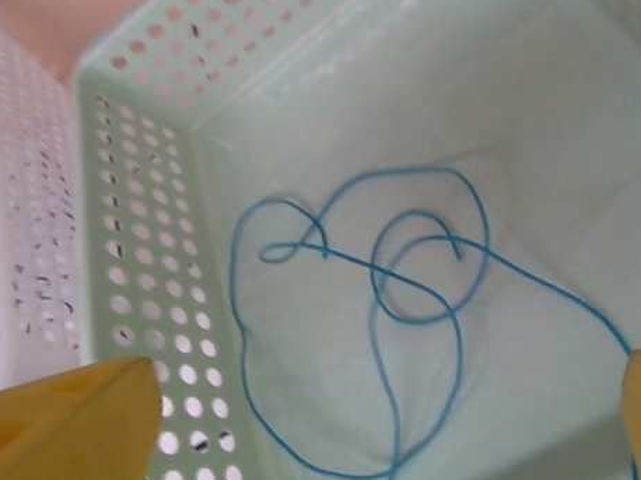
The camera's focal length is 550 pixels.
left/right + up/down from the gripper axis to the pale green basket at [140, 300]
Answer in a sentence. It's 10.9 cm left and 8.7 cm down.
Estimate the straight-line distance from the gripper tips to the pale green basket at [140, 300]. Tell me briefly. Around 19.0 cm, I'd say.
